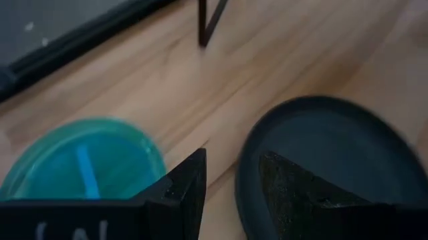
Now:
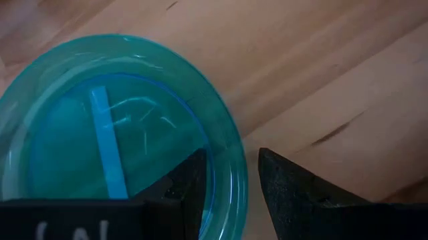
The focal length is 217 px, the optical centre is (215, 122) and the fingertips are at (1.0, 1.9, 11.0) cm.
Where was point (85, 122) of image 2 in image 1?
[72, 167]
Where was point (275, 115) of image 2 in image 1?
[179, 141]
